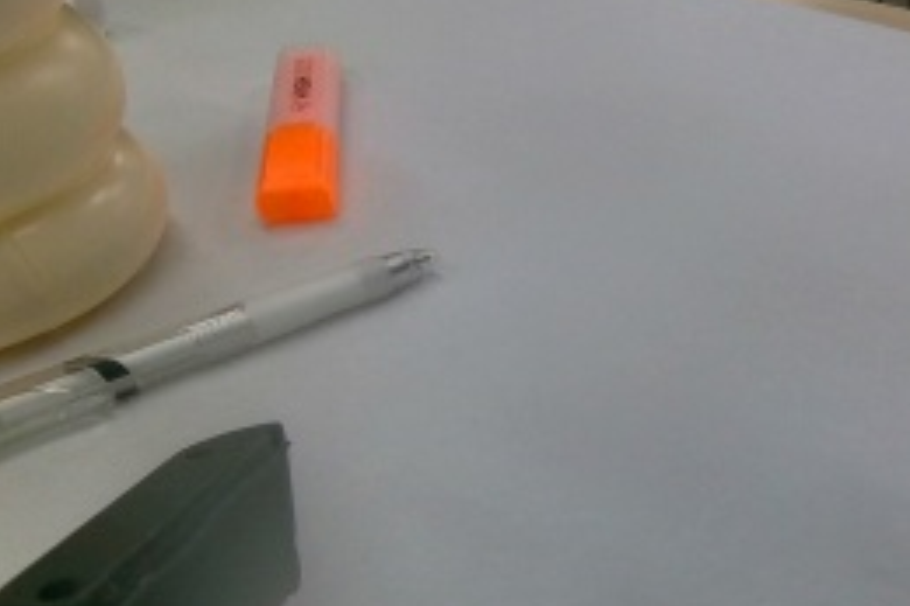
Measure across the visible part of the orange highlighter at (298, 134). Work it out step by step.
True size ≈ 2.3 cm
Opposite edges: (269, 134), (339, 136)
Size in pixels = √((339 − 269)² + (136 − 134)²) = 70 px
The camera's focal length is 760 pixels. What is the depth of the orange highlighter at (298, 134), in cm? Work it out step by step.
Depth = focal length × true size / size in pixels = 760 × 2.3 / 70 = 25.0 cm
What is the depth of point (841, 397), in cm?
18.4
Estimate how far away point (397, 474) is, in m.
0.166
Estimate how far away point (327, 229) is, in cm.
23.5
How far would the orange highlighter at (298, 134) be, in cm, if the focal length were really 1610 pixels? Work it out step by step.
Depth = focal length × true size / size in pixels = 1610 × 2.3 / 70 = 52.9 cm
